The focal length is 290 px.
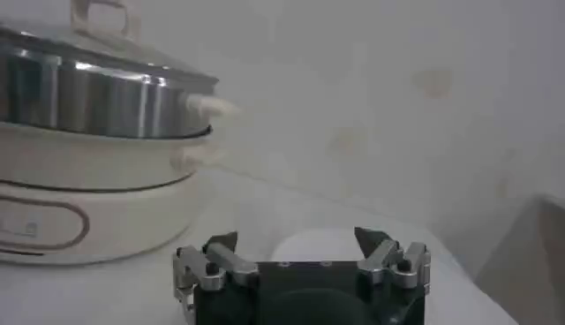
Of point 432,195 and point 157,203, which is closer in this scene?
point 157,203

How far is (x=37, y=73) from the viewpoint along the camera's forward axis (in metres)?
0.232

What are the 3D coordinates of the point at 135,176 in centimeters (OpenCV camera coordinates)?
(-15.8, 1.0, 30.4)

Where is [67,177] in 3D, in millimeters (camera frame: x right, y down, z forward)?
(-204, 11, 268)

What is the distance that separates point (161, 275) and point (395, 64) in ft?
1.924

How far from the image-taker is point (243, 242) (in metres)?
0.433

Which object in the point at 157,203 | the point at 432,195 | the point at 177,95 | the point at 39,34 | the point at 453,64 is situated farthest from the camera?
the point at 432,195

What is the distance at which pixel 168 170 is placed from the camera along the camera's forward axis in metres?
0.333

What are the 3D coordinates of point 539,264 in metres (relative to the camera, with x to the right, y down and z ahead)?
(0.597, 0.228, 0.665)

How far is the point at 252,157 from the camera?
715mm

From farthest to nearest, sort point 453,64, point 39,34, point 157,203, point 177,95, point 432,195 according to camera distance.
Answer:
1. point 432,195
2. point 453,64
3. point 157,203
4. point 177,95
5. point 39,34

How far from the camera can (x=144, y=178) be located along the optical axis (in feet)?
1.022

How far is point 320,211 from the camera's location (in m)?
0.618

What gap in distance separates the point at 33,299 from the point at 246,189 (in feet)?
1.361

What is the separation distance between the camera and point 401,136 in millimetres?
648

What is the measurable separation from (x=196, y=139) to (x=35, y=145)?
5.84 inches

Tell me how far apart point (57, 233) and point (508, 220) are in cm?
82.8

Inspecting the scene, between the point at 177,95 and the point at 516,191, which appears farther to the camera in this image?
the point at 516,191

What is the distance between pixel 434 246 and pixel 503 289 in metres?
0.263

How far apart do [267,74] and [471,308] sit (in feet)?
1.880

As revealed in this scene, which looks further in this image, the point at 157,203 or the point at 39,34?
the point at 157,203

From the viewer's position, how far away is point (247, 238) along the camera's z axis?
0.447 metres

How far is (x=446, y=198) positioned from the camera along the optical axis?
2.175 feet
